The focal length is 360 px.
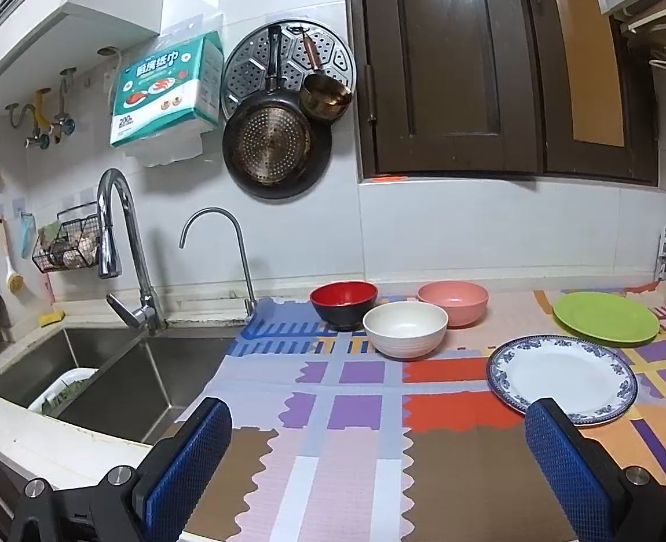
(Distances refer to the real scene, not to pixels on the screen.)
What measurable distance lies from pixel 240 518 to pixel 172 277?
67.3 cm

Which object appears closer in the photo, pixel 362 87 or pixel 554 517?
pixel 554 517

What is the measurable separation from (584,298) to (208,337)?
30.59 inches

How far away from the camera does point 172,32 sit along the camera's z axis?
63.8cm

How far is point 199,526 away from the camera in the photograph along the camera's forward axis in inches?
10.04

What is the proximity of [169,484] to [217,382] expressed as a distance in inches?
18.92

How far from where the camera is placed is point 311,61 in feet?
2.018

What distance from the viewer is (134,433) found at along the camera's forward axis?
24.99 inches

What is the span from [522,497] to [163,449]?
0.311 meters

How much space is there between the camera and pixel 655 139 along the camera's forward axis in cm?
56.9

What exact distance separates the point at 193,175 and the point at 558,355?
2.590ft

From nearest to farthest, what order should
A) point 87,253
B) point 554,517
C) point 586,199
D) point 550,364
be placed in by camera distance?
point 554,517 → point 550,364 → point 586,199 → point 87,253

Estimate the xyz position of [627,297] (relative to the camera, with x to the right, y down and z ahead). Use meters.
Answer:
(0.639, 0.046, 0.582)

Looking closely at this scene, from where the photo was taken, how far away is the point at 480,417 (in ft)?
1.184

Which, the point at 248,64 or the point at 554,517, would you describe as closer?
the point at 554,517

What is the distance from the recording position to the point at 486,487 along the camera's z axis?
26.4 centimetres

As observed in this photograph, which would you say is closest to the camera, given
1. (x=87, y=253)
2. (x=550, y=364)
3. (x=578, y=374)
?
(x=578, y=374)

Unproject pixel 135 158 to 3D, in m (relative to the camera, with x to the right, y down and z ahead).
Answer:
(-0.442, -0.253, 0.677)

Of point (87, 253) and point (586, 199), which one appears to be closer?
point (586, 199)

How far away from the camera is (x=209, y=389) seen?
1.637ft

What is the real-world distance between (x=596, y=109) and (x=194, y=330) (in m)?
1.055

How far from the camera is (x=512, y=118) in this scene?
57.1 centimetres

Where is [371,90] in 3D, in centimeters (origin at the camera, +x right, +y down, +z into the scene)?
(7.0, -38.2, 68.0)
